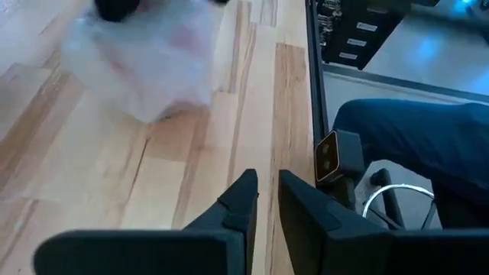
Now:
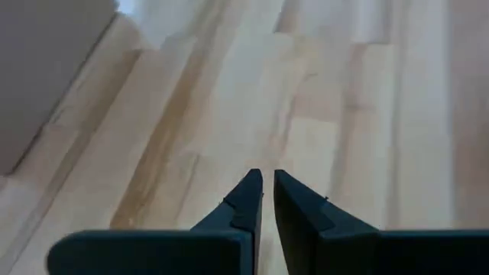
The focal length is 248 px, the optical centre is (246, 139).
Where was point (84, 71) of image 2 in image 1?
out of view
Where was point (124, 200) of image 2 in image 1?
out of view
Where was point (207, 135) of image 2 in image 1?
[49, 178]
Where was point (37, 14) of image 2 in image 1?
out of view
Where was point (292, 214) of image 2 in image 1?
on the gripper
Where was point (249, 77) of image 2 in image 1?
[105, 117]
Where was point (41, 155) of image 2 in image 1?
out of view
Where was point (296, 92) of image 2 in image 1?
[151, 133]
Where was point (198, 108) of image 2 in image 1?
[42, 149]
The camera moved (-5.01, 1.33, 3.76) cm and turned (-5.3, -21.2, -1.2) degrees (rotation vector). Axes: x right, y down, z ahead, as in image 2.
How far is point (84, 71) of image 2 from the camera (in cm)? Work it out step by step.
Same point in image 1: out of view, so can't triangulate
Estimated depth ≈ 31.2 cm
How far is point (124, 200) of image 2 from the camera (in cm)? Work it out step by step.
Same point in image 1: out of view, so can't triangulate
Estimated depth ≈ 22.7 cm
